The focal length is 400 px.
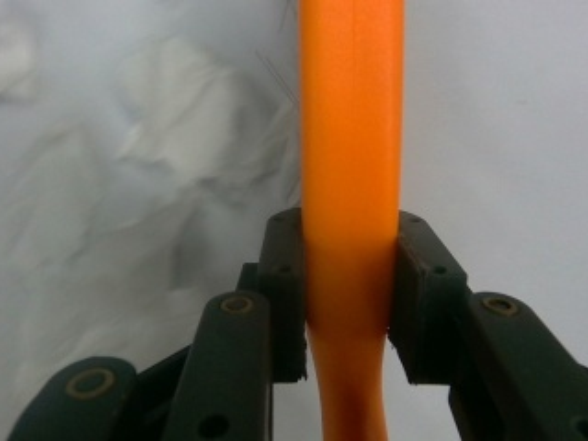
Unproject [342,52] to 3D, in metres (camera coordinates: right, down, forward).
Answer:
(0.010, -0.034, 0.079)

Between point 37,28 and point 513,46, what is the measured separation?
7.26 inches

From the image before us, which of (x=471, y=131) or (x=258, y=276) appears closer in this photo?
(x=258, y=276)

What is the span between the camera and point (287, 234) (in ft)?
0.307

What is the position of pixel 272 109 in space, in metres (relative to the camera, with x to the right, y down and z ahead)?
(-0.008, -0.042, 0.151)

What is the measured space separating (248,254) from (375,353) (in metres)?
0.070

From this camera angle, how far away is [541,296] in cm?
16.8

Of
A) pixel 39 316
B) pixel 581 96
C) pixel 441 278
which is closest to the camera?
pixel 441 278

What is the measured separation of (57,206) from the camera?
0.472 feet

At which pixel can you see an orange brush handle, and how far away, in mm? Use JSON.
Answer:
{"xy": [351, 138], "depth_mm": 83}

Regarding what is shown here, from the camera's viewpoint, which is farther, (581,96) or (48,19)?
(581,96)

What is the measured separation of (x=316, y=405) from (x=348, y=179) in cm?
10.8

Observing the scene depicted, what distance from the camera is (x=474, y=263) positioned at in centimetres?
16.4

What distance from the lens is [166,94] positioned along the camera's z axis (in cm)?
14.8

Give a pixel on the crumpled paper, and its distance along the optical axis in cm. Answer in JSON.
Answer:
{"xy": [76, 138], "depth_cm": 14.5}

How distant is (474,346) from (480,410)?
0.035ft

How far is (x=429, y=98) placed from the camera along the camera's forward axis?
160 millimetres

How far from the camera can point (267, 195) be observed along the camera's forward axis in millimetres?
151

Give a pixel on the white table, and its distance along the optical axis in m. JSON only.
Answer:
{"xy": [565, 111], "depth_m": 0.168}

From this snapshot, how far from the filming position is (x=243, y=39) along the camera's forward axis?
5.95 inches
